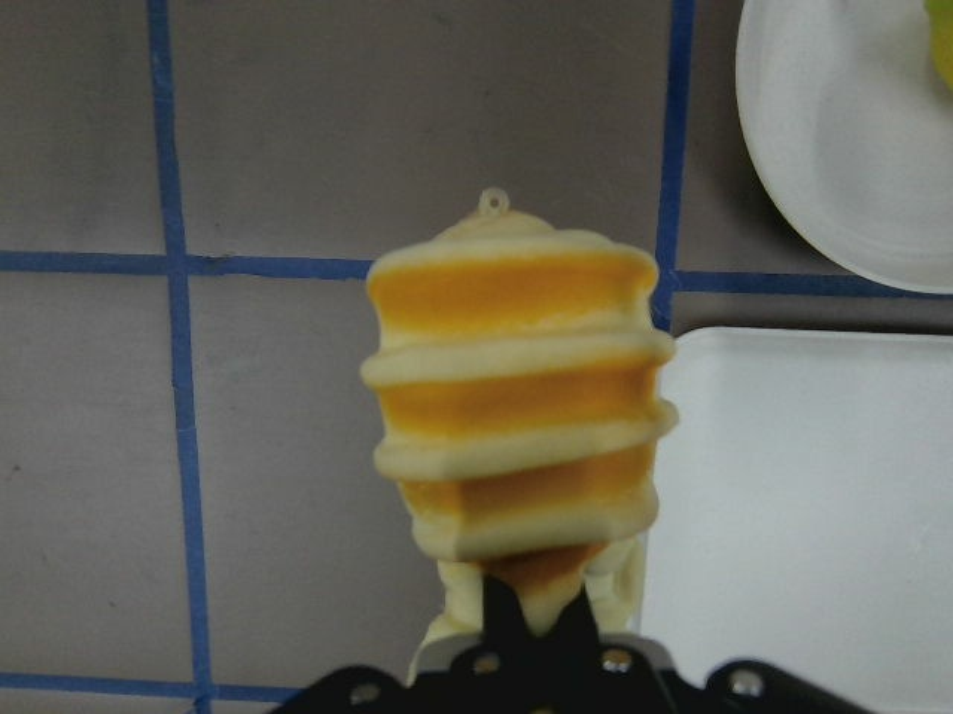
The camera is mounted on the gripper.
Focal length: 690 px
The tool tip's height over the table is 7.5 inches.
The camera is 13.2 inches above the table.
